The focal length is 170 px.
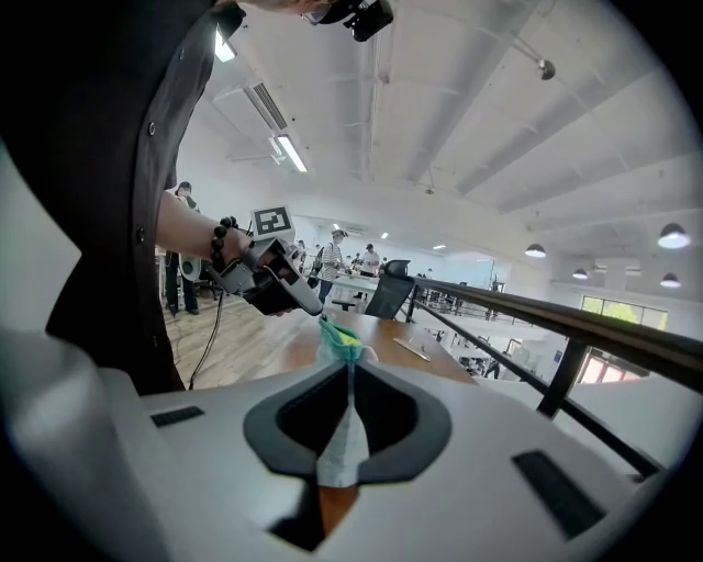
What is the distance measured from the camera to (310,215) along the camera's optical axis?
14.358 feet

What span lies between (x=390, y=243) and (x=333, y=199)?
2195 mm

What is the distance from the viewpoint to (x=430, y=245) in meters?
4.773

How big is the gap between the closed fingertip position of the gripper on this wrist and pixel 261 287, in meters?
0.205

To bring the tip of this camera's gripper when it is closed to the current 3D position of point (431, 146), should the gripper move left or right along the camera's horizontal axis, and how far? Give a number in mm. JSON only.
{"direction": "right", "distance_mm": 1587}

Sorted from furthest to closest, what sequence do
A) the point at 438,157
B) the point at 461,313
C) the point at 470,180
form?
the point at 461,313 → the point at 470,180 → the point at 438,157

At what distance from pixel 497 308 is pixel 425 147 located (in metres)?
3.592

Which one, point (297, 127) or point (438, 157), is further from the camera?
point (438, 157)

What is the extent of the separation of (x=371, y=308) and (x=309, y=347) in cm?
116.0

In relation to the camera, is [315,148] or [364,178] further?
[364,178]

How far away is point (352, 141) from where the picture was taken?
276.2 centimetres

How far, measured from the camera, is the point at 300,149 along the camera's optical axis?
2.943 m

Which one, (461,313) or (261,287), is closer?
(261,287)

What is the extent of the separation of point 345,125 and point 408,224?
2.765 meters

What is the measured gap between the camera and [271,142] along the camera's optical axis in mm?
2141

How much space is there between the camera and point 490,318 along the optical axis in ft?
14.464

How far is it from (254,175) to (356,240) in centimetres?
348.6

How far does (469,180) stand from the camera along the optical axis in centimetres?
326.0

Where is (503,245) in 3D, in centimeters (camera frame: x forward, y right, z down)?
(384.0, 454.2, -93.0)

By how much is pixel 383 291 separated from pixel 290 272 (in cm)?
137.1

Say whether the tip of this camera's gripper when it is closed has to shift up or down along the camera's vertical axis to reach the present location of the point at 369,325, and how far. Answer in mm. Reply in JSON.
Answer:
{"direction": "down", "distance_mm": 192}

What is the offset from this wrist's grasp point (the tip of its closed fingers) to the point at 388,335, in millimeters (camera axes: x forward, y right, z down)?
(593, 171, 209)

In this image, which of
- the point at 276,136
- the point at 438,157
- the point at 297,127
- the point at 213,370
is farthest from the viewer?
the point at 438,157

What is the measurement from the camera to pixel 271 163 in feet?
11.461

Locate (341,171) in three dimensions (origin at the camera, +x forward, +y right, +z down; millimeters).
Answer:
(3939, -270, -2779)

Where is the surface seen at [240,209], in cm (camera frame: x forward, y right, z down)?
(339.2, -269.4, -163.5)

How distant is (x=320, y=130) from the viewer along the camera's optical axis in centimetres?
249.4
